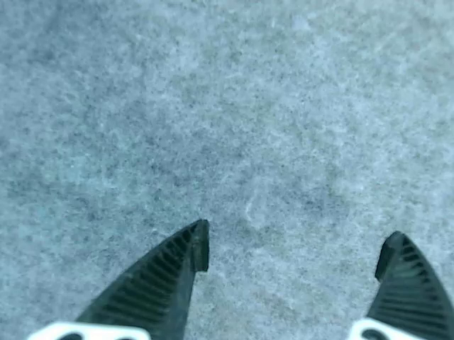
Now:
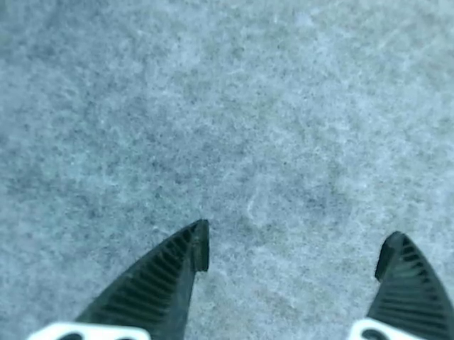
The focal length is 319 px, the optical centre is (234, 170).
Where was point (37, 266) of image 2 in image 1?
[37, 269]
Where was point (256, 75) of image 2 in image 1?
[254, 79]
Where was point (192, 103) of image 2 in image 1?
[191, 107]
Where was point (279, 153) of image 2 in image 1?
[276, 155]
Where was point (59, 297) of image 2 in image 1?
[59, 300]
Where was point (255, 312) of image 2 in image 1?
[254, 313]
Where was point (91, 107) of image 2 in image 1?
[91, 110]
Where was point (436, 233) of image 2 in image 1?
[433, 234]
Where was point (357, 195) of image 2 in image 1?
[354, 197]
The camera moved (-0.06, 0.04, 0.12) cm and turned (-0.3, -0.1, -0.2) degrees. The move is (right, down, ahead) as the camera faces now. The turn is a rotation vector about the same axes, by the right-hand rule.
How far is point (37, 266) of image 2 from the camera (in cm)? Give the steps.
In image 1: (37, 269)
Lens distortion: small
Corrected for the turn = (37, 269) rotated by (0.3, 0.1, 0.2) degrees = (38, 266)
Disparity in x = 38 - 37 = 1 px, too small to triangulate
Estimated depth ≈ 12.8 cm
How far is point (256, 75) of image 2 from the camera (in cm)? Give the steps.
In image 1: (254, 79)
Lens distortion: small
Corrected for the turn = (254, 79) rotated by (0.3, 0.1, 0.2) degrees = (255, 77)
Disparity in y = 77 - 75 = 2 px, too small to triangulate
Estimated depth ≈ 13.3 cm
